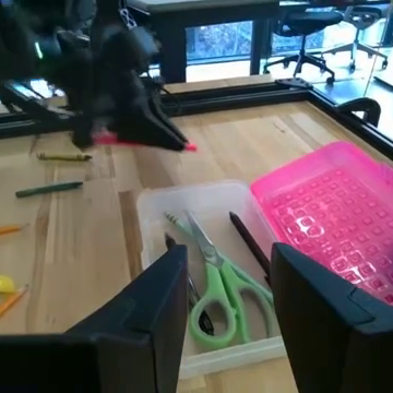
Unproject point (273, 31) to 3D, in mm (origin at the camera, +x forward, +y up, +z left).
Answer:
(3272, 1534, -714)

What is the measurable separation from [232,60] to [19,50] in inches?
135.16

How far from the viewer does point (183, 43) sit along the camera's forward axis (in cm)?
94.6

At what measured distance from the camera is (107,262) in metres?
0.376

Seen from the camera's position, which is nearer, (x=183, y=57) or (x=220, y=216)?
(x=220, y=216)

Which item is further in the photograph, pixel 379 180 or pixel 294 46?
pixel 294 46

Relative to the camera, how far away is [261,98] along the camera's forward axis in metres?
0.713

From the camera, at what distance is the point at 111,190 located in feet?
1.587

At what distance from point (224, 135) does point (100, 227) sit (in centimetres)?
28.6

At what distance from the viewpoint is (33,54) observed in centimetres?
32.6

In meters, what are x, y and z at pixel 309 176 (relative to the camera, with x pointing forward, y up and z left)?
(0.443, 0.025, -0.141)

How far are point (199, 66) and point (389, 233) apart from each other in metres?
3.313

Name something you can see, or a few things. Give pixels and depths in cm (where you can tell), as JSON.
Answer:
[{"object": "marker", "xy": [191, 146]}, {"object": "dark pen", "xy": [250, 245], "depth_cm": 38.2}]

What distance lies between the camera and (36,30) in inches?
13.15

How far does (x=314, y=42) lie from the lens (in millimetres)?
3550

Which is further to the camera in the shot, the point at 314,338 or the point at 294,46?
the point at 294,46

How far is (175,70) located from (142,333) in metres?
0.965

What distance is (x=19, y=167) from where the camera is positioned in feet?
1.755
